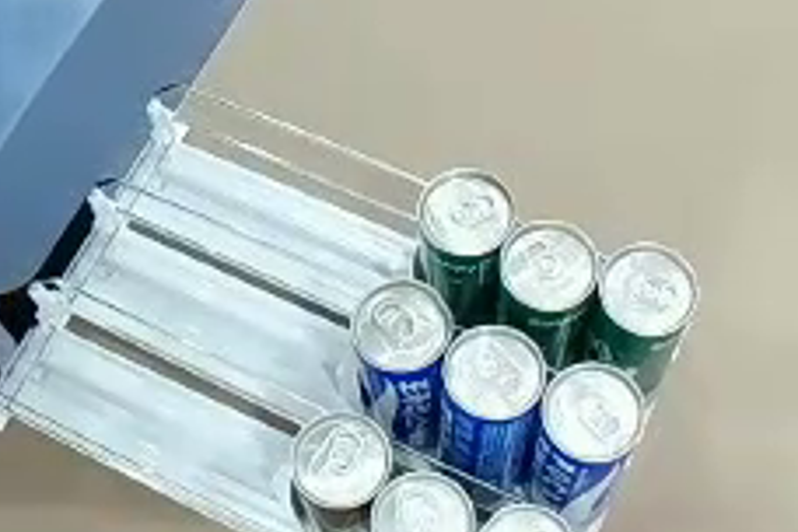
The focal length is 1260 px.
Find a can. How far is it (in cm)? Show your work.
Pixel: (495, 372)
Edges: (447, 405), (538, 409)
Size in the image = sqrt((538 - 447)^2 + (409 - 405)^2) = 91 px
Physical size: about 4.5 cm
Distance = focal length * physical size / size in the image = 1260 * 4.5 / 91 = 62.3 cm
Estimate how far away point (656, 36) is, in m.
0.845
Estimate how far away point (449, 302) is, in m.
0.702
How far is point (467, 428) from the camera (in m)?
0.630
